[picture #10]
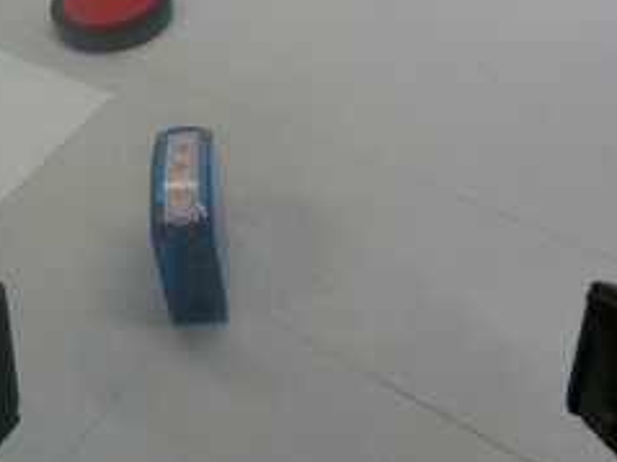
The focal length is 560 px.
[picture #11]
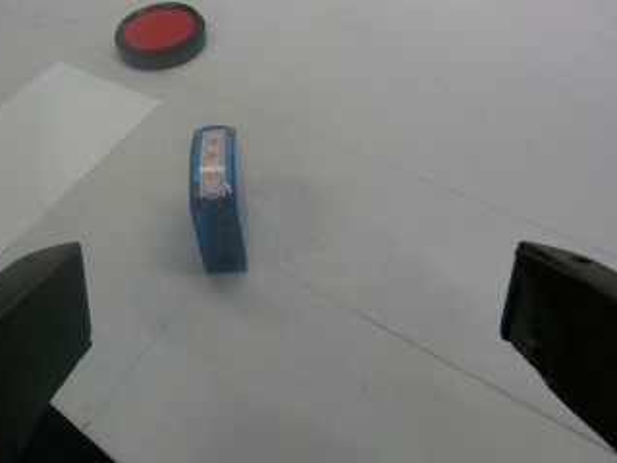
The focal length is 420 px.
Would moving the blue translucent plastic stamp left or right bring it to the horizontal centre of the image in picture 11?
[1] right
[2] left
[1] right

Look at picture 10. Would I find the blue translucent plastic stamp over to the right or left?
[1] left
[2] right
[1] left

